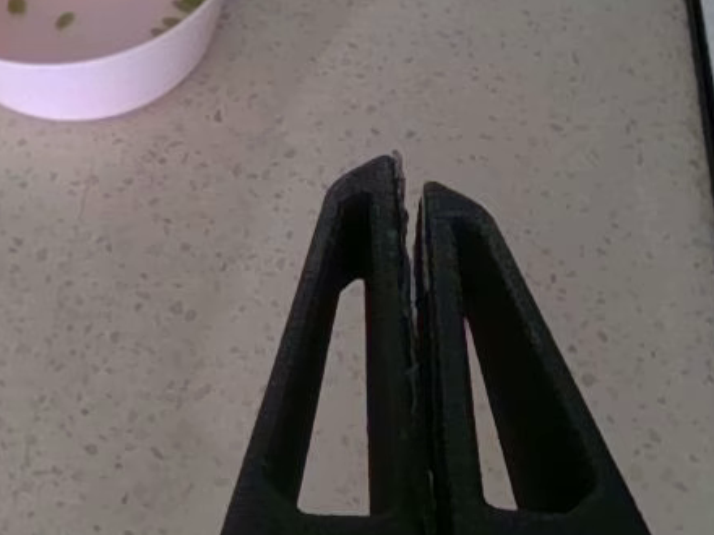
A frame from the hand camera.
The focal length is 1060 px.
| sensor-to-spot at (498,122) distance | 0.37 m |
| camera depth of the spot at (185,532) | 0.30 m |
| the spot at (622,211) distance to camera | 0.36 m |
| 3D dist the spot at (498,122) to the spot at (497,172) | 0.02 m |
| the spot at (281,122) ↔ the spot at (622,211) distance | 0.12 m |
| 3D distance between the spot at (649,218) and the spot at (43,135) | 0.21 m |
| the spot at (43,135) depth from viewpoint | 0.36 m |
